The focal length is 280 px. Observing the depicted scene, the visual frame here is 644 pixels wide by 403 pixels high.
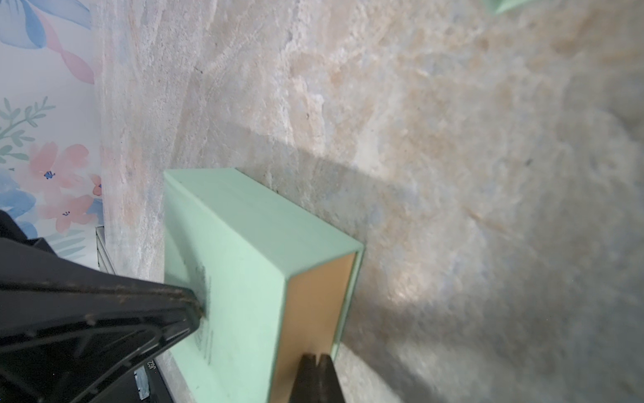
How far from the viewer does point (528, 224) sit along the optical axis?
0.214 ft

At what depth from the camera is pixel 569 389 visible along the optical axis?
0.202 ft

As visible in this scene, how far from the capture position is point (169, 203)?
0.421ft

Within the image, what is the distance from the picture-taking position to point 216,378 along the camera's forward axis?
4.31 inches

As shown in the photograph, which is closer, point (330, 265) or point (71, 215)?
point (330, 265)

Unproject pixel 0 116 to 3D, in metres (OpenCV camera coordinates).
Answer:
(-0.467, -0.115, 0.403)

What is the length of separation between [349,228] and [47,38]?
560mm

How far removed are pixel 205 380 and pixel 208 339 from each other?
2.0cm

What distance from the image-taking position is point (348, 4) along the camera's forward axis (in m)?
0.096

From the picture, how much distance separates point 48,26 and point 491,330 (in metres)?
0.611

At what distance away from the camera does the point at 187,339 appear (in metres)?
0.126

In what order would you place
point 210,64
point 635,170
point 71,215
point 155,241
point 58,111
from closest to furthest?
point 635,170 < point 210,64 < point 155,241 < point 58,111 < point 71,215

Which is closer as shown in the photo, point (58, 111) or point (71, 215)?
point (58, 111)

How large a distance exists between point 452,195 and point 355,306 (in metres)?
0.051

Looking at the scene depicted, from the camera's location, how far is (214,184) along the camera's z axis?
0.403 ft

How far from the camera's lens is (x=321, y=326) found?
95mm

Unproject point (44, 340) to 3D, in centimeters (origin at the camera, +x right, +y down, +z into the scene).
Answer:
(-9.0, 4.2, 8.8)

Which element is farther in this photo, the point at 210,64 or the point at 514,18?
the point at 210,64

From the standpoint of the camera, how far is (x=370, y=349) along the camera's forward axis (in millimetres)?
98

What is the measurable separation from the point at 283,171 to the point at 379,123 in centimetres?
5.2

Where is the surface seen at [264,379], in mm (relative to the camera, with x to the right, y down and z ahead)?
(-18, 53, 87)

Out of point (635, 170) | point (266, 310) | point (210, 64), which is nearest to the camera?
point (635, 170)

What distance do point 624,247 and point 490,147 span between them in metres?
0.031
